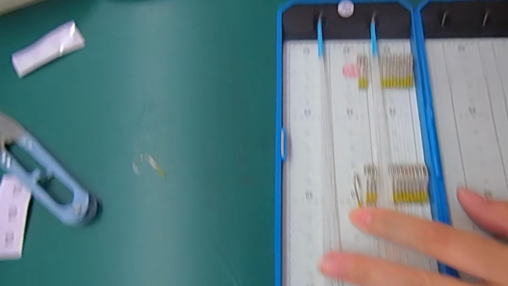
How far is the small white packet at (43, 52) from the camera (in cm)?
22.9
